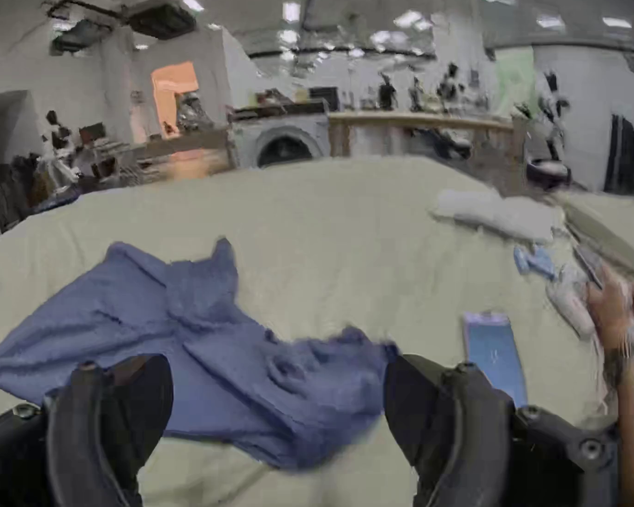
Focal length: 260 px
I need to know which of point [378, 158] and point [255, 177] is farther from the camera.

point [378, 158]

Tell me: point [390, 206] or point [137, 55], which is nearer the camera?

point [390, 206]

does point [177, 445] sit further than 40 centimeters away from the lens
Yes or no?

no

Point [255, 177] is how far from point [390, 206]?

around 52.8 centimeters

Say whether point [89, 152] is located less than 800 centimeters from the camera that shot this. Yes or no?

yes

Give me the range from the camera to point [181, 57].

around 453.2 centimeters

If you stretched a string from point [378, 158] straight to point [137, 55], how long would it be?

around 709.3 centimeters

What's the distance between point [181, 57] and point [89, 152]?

around 318.7 centimeters

